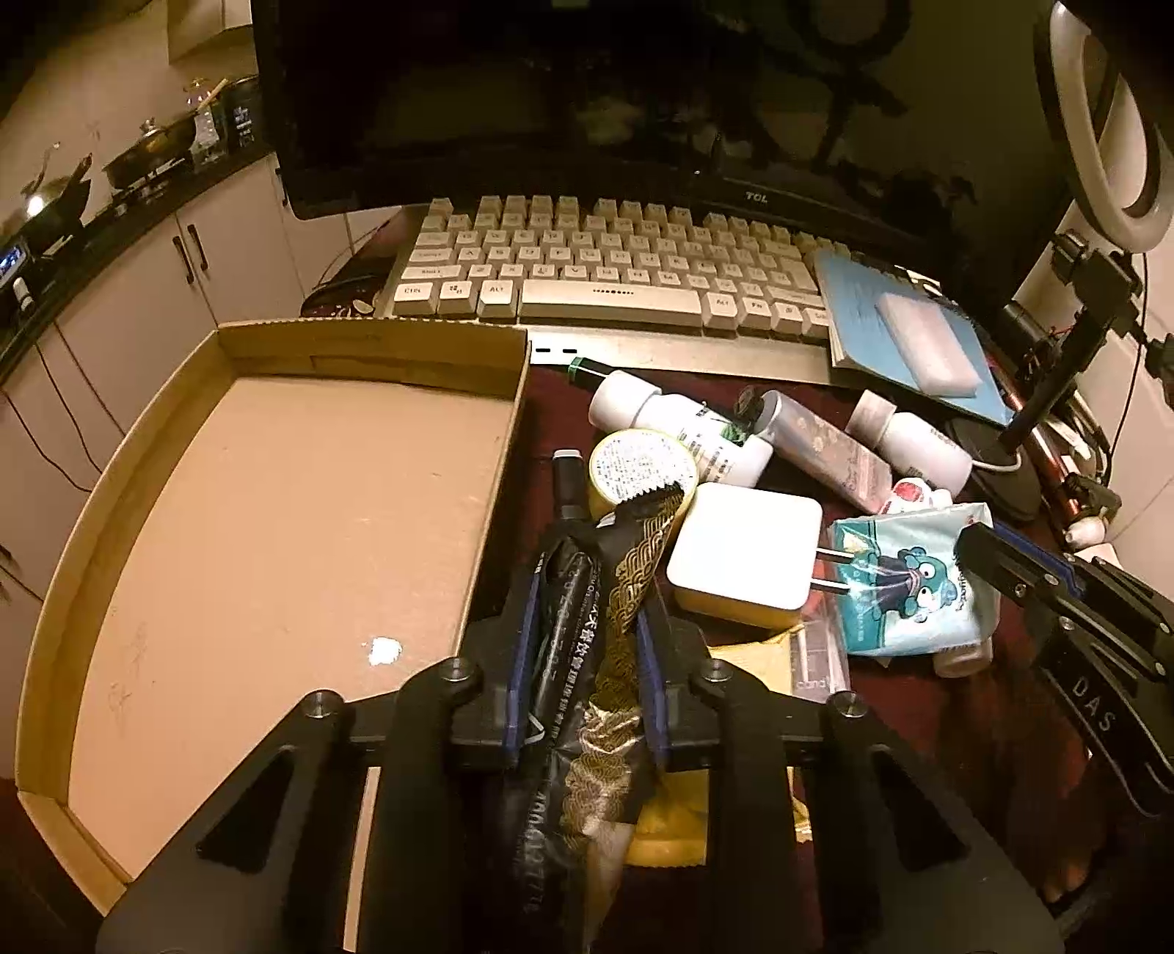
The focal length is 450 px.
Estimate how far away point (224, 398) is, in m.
0.21
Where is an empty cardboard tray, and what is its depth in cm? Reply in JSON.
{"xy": [293, 514], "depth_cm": 17.2}
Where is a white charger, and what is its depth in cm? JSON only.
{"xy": [745, 554], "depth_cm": 14.7}
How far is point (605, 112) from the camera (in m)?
0.23
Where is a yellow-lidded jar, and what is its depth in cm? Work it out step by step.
Location: (642, 466)
Opposite edges: (588, 474), (698, 475)
Apparent size = √((698 - 588)² + (475 - 474)²) = 110 px
Actual size ≈ 4.0 cm
Depth = focal length · actual size / apparent size = 450 · 4.0 / 110 = 16.4 cm
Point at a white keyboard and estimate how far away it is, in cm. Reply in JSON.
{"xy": [587, 264], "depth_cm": 25.8}
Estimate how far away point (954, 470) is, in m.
0.18
